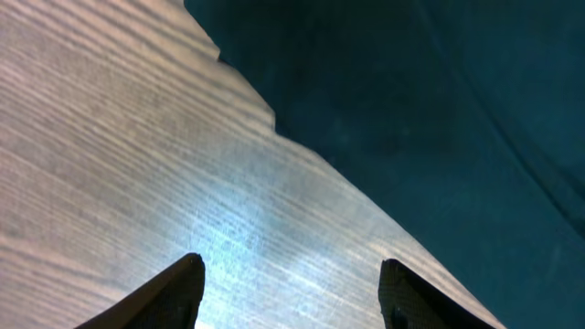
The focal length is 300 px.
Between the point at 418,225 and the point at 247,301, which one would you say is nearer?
the point at 418,225

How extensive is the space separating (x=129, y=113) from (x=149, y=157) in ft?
0.080

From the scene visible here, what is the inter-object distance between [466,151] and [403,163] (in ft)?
0.102

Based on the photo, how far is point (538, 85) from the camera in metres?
0.136

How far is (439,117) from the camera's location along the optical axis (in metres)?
0.143

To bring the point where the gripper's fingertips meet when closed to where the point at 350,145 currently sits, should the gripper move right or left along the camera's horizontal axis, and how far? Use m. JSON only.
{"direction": "right", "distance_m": 0.030}

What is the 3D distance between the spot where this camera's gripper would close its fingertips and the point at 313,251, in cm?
7.6

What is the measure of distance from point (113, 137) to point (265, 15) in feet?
0.331

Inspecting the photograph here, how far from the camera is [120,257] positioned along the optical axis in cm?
17.8

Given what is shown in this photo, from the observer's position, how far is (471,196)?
154mm

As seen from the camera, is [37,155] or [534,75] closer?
[534,75]

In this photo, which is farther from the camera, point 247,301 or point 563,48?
point 247,301

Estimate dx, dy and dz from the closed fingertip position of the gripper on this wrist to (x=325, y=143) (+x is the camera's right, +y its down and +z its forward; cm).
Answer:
(1.7, -4.5, 5.5)

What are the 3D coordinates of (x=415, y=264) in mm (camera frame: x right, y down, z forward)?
(69, 56, 168)

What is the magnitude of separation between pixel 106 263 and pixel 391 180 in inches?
6.92

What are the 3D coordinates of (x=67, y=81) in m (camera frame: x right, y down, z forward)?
(-0.115, -0.042, 0.149)

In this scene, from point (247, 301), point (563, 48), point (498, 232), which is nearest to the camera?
point (563, 48)

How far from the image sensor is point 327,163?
0.503 feet

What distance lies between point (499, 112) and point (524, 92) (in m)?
0.013

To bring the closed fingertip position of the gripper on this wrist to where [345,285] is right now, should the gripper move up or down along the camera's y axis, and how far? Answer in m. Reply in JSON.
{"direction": "down", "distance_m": 0.037}

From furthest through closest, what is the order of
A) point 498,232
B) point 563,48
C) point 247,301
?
point 247,301 > point 498,232 > point 563,48

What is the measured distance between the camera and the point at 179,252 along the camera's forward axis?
17.5 centimetres

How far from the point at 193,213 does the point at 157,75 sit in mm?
75

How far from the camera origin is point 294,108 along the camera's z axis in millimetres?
146

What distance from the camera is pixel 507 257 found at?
0.162 meters

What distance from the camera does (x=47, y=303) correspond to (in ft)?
0.633

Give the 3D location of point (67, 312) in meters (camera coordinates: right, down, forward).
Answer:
(-0.150, 0.097, 0.194)
